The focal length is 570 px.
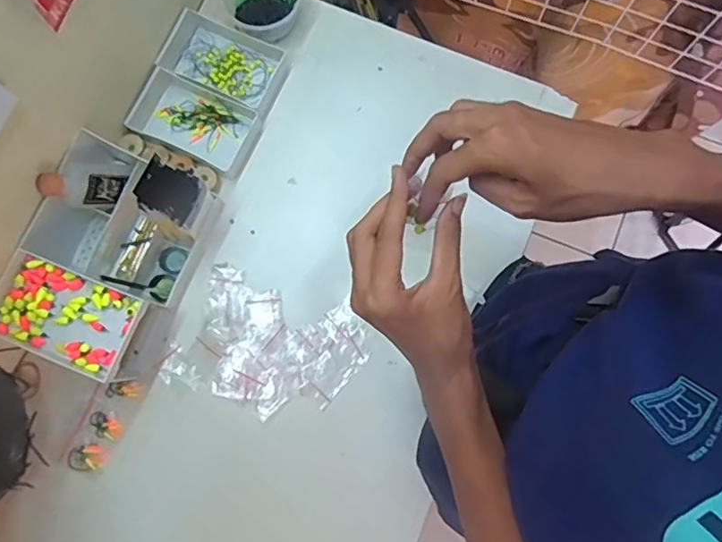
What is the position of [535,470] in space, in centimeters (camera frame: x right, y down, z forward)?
(11.3, 12.9, 36.8)

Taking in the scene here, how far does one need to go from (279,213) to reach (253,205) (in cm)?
3.3

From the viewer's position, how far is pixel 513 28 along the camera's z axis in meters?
1.156

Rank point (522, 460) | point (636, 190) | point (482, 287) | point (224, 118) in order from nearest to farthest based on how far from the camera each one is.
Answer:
point (636, 190), point (522, 460), point (482, 287), point (224, 118)

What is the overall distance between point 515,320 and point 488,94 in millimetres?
356

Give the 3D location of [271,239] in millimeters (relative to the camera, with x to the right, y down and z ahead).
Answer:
(-108, -38, 683)

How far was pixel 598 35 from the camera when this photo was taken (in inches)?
37.69

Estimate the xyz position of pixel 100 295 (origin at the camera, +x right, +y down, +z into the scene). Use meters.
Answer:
(-0.267, 0.025, 0.585)

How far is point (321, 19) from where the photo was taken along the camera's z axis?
0.721 m

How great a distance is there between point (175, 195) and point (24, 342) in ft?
0.685

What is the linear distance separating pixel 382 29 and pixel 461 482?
560mm

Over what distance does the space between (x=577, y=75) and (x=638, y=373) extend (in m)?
0.987

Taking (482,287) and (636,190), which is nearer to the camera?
(636,190)

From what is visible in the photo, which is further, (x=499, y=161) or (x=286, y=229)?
(x=286, y=229)

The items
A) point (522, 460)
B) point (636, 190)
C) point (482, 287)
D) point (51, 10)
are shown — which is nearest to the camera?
point (636, 190)

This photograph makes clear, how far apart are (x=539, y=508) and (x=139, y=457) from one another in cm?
46.6

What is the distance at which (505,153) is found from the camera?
12.84 inches

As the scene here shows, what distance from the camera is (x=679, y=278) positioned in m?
0.371

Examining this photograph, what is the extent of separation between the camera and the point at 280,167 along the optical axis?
27.48 inches

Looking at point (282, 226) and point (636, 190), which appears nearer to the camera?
point (636, 190)

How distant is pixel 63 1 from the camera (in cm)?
49.4

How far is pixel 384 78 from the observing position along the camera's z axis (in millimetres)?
712

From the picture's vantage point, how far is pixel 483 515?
1.266 feet
